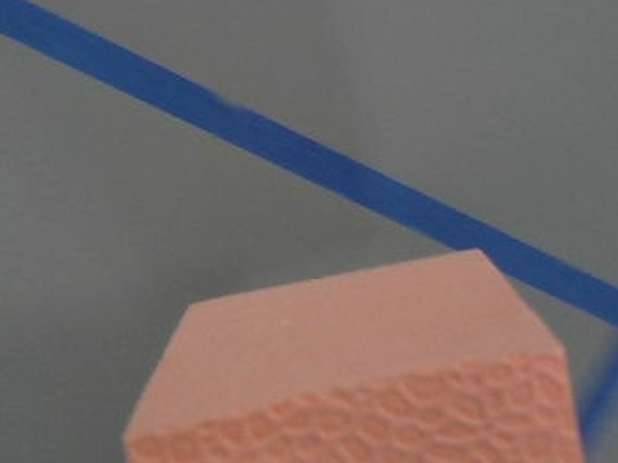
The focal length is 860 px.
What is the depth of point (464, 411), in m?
0.121
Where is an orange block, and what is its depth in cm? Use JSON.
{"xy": [378, 411], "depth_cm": 12.2}
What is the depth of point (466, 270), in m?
0.159
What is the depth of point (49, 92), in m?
0.203
